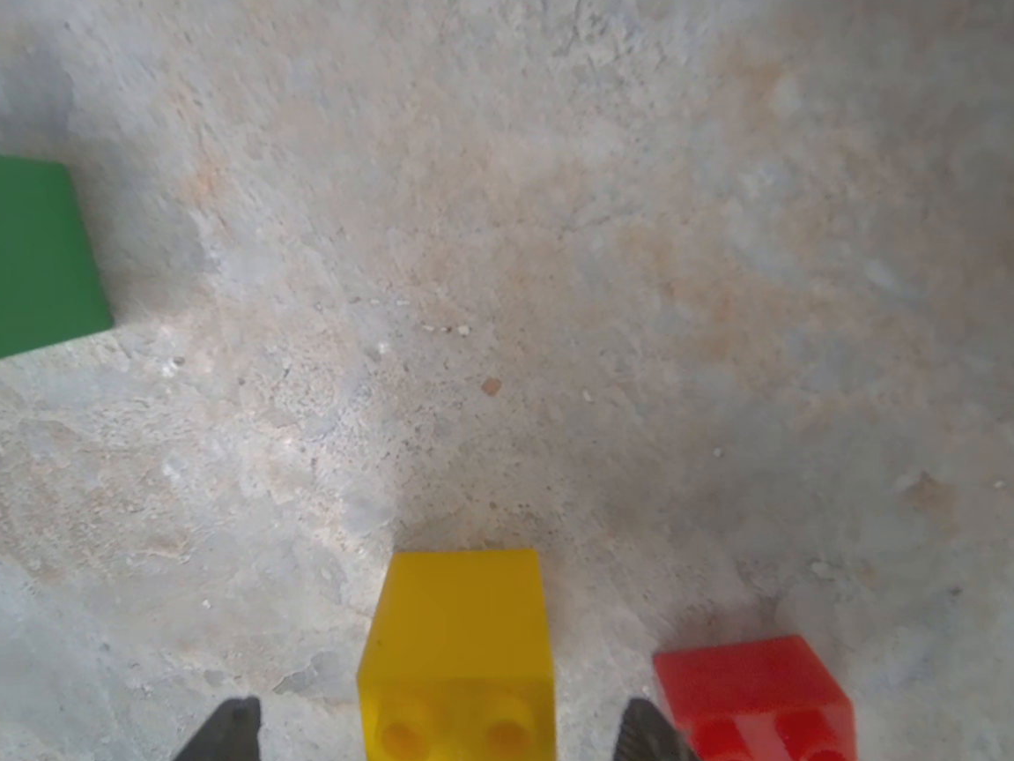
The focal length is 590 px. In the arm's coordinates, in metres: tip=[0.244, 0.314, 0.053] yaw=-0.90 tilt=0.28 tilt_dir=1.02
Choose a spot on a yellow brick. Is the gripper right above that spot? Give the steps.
Yellow brick: pixel (458, 697)
Where the gripper would land: (438, 721)
Error right in the picture ≈ 0.003 m
Error up in the picture ≈ 0.005 m
Picture right, in the arm's axes = (cos(yaw), sin(yaw)) = (cos(-0.90), sin(-0.90)) = (0.622, -0.783)
Picture up, in the arm's axes = (-sin(yaw), cos(yaw)) = (0.783, 0.622)
Move = error right × picture right + error up × picture up = 0.003 × (0.622, -0.783) + 0.005 × (0.783, 0.622) = (0.006, 0.001) m
Goal = tip + move = (0.244, 0.314) + (0.006, 0.001) = (0.250, 0.315) m
Length of the move = √(0.006² + 0.001²) = 0.006 m
Lined up (within 0.02 m)? 0.006 < 0.02, so yes
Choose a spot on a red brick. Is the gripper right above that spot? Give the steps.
Red brick: pixel (764, 741)
Where the gripper would land: (438, 721)
Error right in the picture ≈ 0.060 m
Error up in the picture ≈ -0.017 m
Picture right, in the arm's axes = (cos(yaw), sin(yaw)) = (cos(-0.90), sin(-0.90)) = (0.622, -0.783)
Picture up, in the arm's axes = (-sin(yaw), cos(yaw)) = (0.783, 0.622)
Move = error right × picture right + error up × picture up = 0.060 × (0.622, -0.783) + (-0.017) × (0.783, 0.622) = (0.024, -0.058) m
Goal = tip + move = (0.244, 0.314) + (0.024, -0.058) = (0.268, 0.256) m
Length of the move = √(0.024² + (-0.058)²) = 0.063 m
Lined up (within 0.02 m)? 0.063 ≥ 0.02, so no
